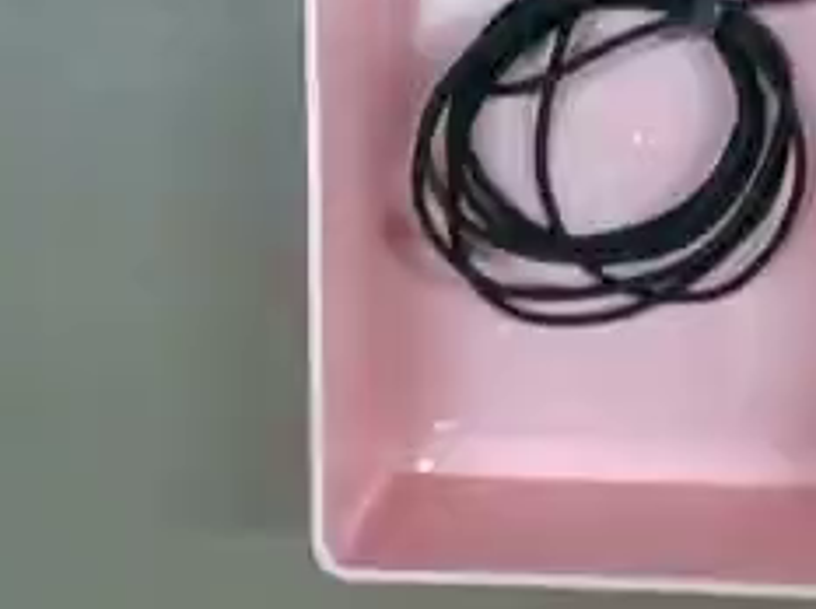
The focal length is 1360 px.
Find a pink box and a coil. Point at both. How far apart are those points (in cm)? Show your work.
Pink box: at (635, 523), depth ≈ 56.6 cm
Coil: at (614, 127), depth ≈ 57.8 cm
Gap in the image plane ≈ 16.7 cm
Depth gap = 57.8 − 56.6 = 1.2 cm
Total distance = √(gap in the image plane² + depth gap²) = √(16.7² + 1.2²) = 16.7 cm
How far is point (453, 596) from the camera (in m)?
0.622
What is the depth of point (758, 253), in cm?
58.3
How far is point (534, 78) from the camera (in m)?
0.573
